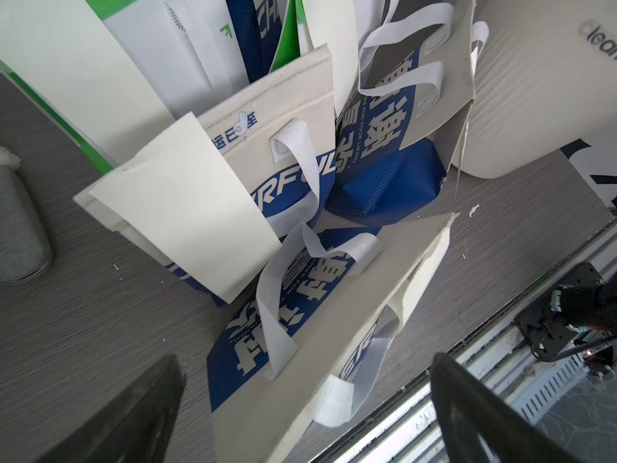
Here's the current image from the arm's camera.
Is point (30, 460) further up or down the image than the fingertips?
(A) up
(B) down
B
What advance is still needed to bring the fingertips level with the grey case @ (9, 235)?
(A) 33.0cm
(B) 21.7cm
B
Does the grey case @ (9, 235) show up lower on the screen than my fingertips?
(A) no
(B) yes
A
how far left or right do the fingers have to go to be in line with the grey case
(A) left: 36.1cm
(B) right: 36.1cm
A
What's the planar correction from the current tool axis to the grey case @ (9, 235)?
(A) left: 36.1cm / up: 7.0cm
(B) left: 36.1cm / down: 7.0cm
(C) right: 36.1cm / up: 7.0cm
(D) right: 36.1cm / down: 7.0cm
B
